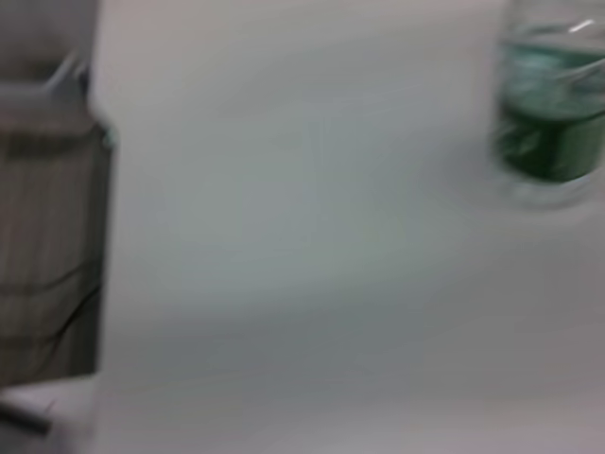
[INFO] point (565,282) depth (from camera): 11.9 in
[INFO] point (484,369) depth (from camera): 11.3 in
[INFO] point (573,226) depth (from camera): 12.5 in
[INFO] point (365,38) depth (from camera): 16.7 in
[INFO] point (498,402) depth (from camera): 11.0 in
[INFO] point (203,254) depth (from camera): 13.9 in
